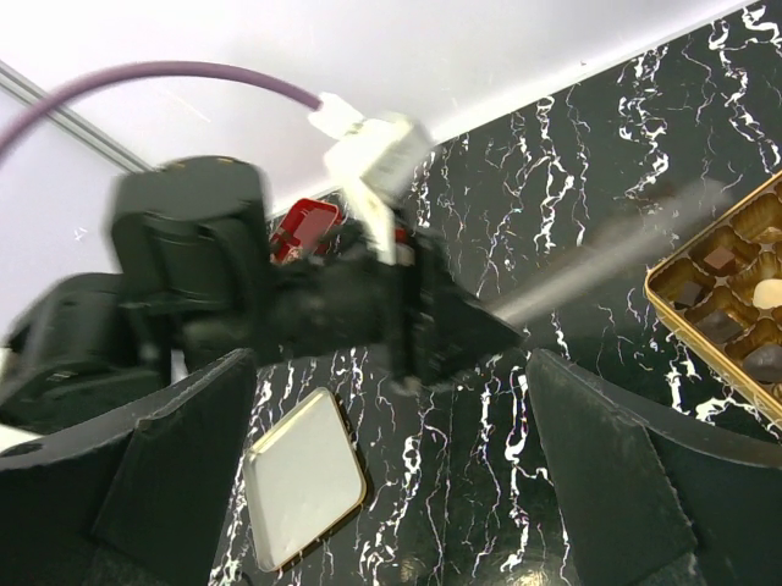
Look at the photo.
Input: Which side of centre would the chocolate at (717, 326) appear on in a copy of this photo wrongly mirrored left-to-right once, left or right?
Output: Left
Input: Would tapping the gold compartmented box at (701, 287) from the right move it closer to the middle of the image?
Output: Yes
